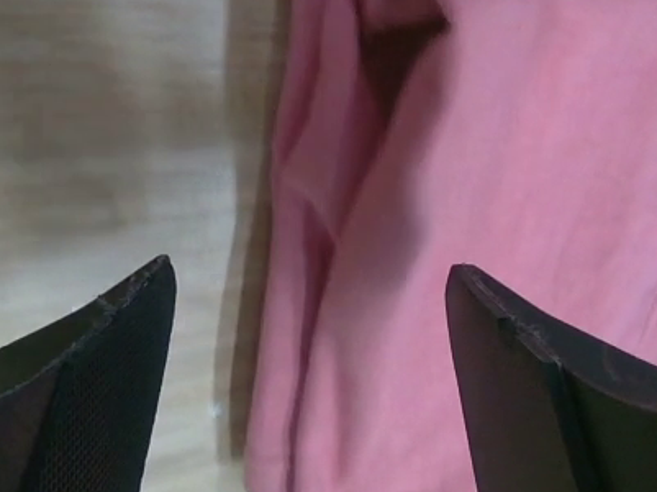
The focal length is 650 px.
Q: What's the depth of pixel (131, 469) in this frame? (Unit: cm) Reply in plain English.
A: 11.5 cm or so.
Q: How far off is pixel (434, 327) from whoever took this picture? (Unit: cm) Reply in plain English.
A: 18.3 cm.
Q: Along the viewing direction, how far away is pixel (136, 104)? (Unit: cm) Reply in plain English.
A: 14.6 cm from the camera.
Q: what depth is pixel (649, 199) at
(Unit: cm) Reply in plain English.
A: Maybe 21.3 cm.
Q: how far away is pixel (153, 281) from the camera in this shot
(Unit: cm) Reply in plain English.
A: 12.7 cm or so.
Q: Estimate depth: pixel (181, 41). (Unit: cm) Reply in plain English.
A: Its depth is about 14.4 cm.
